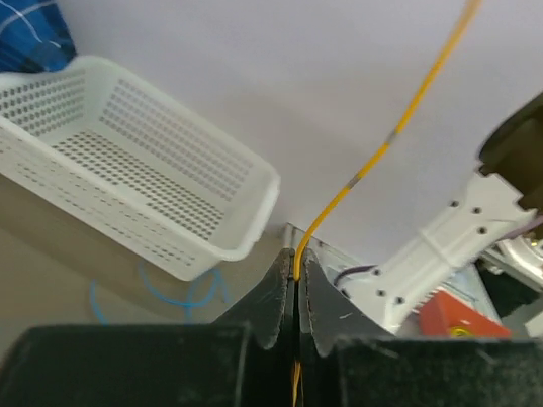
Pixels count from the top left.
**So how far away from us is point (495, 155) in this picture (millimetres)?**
357 mm

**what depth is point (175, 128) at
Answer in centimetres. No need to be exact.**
65 cm

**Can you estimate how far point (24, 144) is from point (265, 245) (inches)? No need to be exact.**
15 in

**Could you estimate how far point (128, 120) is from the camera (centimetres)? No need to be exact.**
65 cm

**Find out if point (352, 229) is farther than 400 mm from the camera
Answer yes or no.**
yes

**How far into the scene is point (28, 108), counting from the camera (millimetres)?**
514 mm

